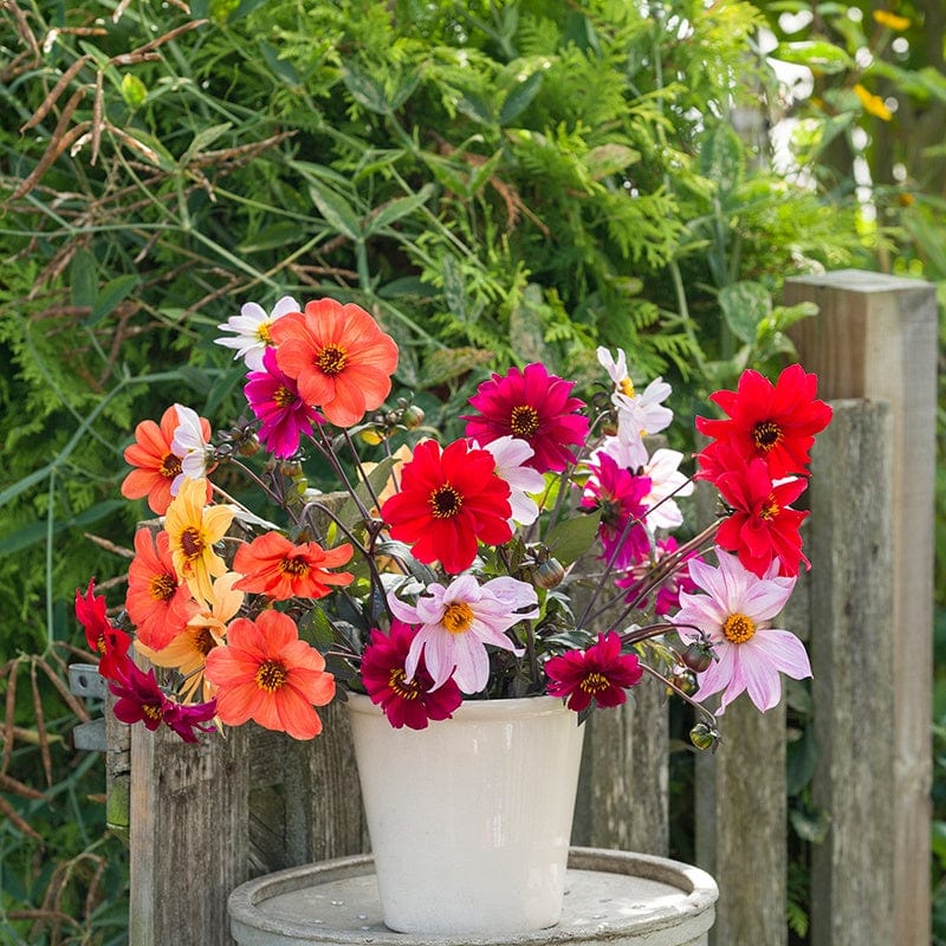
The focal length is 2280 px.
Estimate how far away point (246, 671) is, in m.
1.672
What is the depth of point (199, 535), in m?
1.691
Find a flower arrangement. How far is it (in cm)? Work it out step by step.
Pixel: (448, 539)
Edge pixels: (76, 593), (797, 527)
Span in pixels = √((797 − 76)² + (593 − 527)²) = 724 px
Actual span ≈ 54.7 cm
Distance = focal length × actual span ÷ span in pixels = 2280 × 54.7 ÷ 724 = 172.3 cm
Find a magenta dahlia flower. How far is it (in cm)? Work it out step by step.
Pixel: (530, 415)
Edge pixels: (474, 394), (584, 438)
Span in pixels = √((584 − 474)² + (438 − 394)²) = 118 px
Actual span ≈ 8.9 cm
Distance = focal length × actual span ÷ span in pixels = 2280 × 8.9 ÷ 118 = 172.0 cm
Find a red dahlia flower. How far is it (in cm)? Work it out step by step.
Pixel: (771, 420)
Edge pixels: (697, 418), (829, 421)
Span in pixels = √((829 − 697)² + (421 − 418)²) = 132 px
Actual span ≈ 9.9 cm
Distance = focal length × actual span ÷ span in pixels = 2280 × 9.9 ÷ 132 = 171.0 cm
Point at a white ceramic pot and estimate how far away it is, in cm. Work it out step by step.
Pixel: (470, 815)
Edge pixels: (458, 933), (481, 701)
Span in pixels = √((481 − 458)² + (933 − 701)²) = 233 px
Actual span ≈ 18.1 cm
Distance = focal length × actual span ÷ span in pixels = 2280 × 18.1 ÷ 233 = 177.1 cm
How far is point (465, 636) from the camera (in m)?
1.654
